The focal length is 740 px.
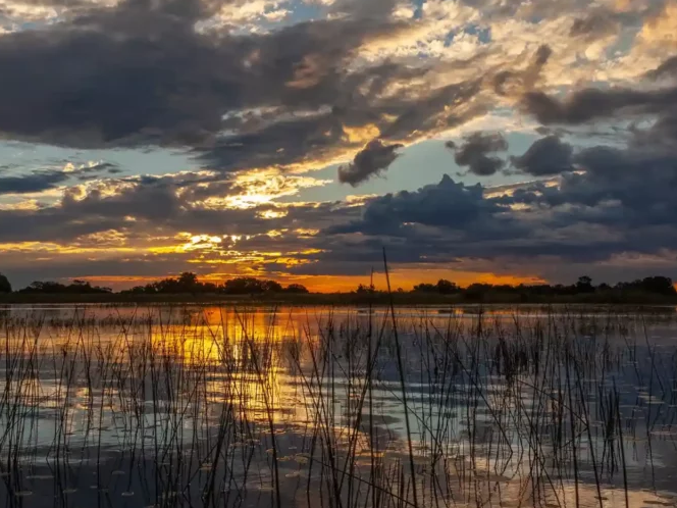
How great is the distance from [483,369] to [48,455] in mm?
9354

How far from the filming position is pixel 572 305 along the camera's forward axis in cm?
5055

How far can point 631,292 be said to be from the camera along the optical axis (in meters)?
63.9

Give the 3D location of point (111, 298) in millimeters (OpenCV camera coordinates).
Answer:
(-21429, 4213, 68062)

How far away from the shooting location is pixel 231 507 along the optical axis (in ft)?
19.6

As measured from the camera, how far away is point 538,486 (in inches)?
264

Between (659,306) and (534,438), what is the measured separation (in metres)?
47.9

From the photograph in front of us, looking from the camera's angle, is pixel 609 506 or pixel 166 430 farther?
pixel 166 430

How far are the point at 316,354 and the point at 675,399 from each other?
786 cm

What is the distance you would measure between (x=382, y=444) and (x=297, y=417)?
6.10 feet

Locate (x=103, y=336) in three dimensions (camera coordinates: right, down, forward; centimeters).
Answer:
(-689, 241, 2107)

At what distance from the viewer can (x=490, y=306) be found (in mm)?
51179

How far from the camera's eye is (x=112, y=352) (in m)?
15.1

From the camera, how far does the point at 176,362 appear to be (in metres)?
14.3

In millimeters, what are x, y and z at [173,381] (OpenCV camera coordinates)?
(-2770, 2142, 12172)

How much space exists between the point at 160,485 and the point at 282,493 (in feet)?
3.57

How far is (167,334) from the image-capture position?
22319mm

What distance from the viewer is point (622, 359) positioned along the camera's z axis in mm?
16528

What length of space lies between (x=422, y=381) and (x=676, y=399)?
3.87 m

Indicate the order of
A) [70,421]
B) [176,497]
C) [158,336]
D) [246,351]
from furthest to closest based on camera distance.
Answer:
1. [158,336]
2. [246,351]
3. [70,421]
4. [176,497]

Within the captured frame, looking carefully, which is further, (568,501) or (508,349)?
(508,349)

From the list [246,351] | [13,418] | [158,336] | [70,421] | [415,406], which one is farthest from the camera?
[158,336]

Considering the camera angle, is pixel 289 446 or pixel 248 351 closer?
pixel 289 446
